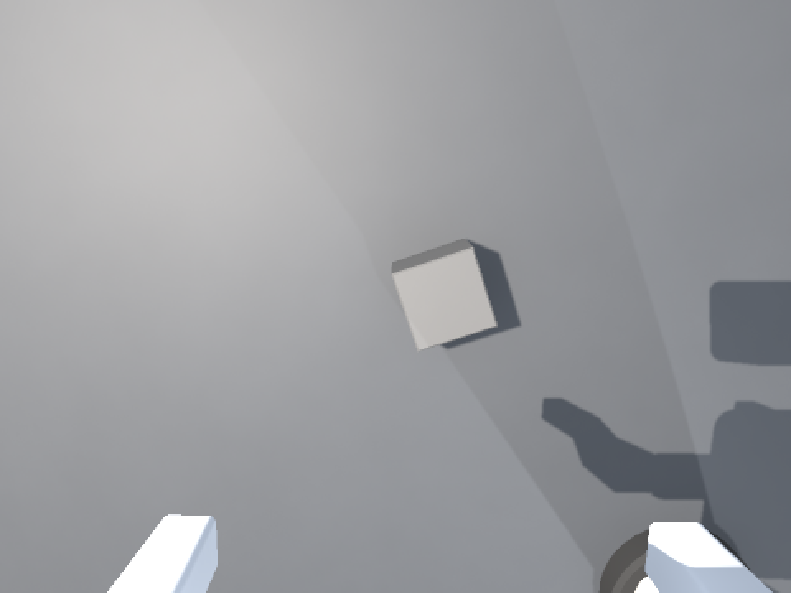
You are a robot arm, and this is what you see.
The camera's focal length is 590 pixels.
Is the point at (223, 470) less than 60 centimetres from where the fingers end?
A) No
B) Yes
B
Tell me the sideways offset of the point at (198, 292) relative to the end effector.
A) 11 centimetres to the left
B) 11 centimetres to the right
A
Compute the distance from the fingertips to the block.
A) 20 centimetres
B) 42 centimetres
A
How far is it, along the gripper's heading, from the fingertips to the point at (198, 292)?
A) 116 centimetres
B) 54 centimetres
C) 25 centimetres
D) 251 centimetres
C
